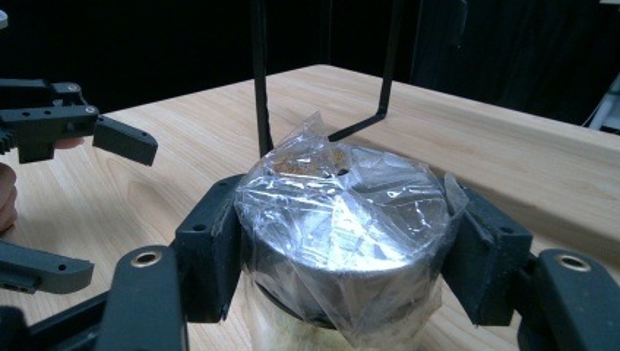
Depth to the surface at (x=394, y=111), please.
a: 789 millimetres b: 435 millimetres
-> b
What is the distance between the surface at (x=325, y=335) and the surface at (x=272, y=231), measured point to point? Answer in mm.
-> 25 millimetres
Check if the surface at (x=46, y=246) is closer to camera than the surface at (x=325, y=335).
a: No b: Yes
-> a
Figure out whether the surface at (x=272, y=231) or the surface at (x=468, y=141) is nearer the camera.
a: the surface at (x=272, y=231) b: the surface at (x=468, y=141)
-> a
